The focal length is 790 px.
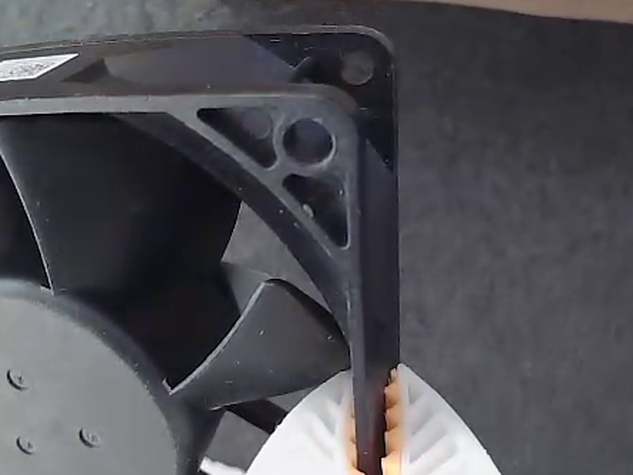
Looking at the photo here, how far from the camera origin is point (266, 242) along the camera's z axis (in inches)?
11.63

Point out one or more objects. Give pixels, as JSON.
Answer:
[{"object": "fan", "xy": [115, 332]}]

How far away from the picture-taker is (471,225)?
26.1 centimetres

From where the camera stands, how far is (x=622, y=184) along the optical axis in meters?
0.236

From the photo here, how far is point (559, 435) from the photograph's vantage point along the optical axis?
26.1 cm

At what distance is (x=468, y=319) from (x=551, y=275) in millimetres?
34

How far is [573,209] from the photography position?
9.65 inches

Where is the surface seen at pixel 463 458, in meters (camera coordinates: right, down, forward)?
(0.023, 0.035, 0.120)

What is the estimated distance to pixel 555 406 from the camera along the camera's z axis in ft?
0.851

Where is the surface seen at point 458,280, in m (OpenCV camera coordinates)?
(0.049, 0.015, 0.266)

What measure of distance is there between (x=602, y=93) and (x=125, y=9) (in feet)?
0.631

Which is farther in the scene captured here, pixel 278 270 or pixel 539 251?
pixel 278 270

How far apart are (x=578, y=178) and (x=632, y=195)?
0.75 inches

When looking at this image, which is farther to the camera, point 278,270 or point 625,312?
point 278,270

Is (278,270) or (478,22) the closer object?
(478,22)

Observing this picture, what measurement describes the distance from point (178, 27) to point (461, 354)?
0.166m

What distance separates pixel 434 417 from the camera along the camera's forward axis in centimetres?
12.9

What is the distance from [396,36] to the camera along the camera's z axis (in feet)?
0.856
